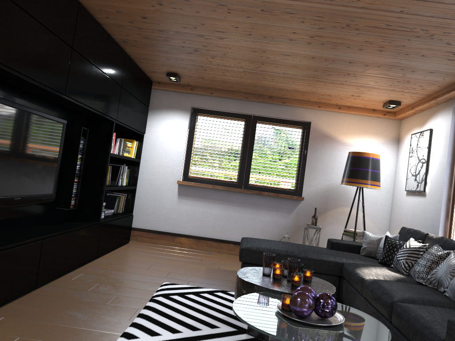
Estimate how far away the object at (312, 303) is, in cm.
230.0
